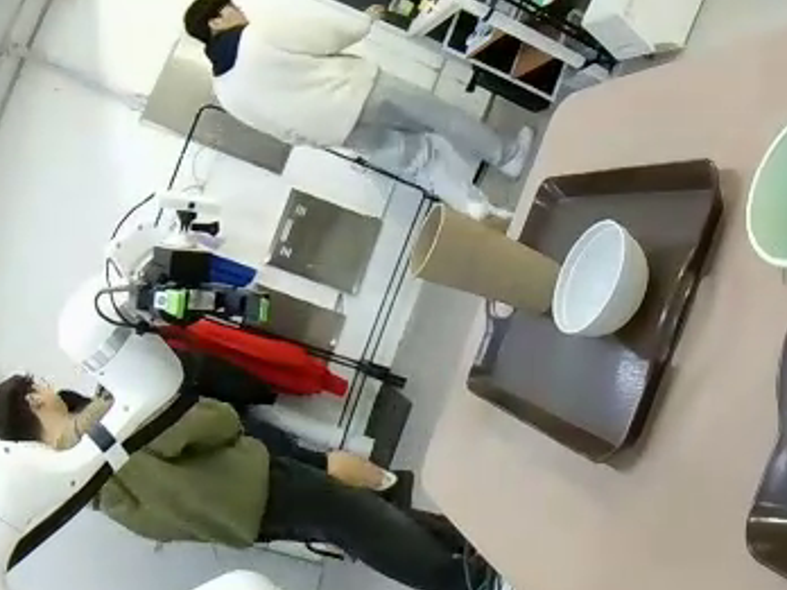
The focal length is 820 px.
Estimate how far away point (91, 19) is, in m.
3.915
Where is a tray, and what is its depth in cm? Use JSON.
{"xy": [580, 389], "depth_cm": 81.4}
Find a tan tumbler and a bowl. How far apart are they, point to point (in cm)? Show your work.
Tan tumbler: pixel (457, 254), depth ≈ 85.9 cm
Bowl: pixel (600, 292), depth ≈ 76.0 cm
Gap across the image ≈ 15.1 cm
Depth gap = 85.9 - 76.0 = 9.9 cm
Total distance = √(gap across the image² + depth gap²) = √(15.1² + 9.9²) = 18.1 cm
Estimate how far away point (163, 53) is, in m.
4.113
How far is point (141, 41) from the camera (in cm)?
405.4
